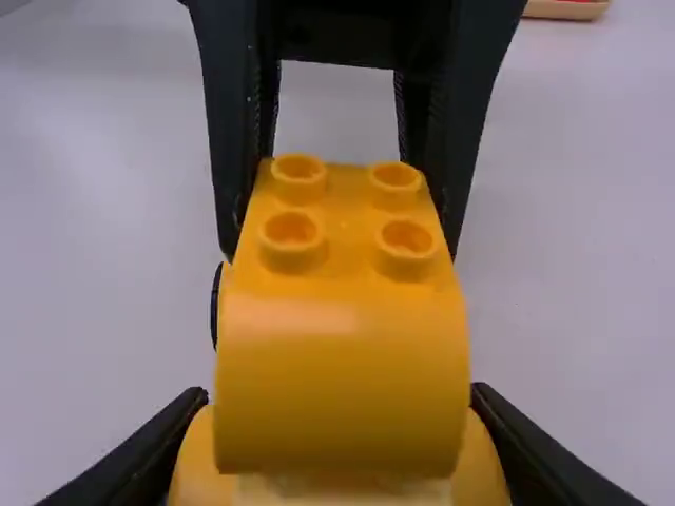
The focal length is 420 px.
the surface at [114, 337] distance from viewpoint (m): 0.12
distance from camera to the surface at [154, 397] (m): 0.11
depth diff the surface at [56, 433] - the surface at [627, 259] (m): -0.05
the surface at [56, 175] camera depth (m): 0.18
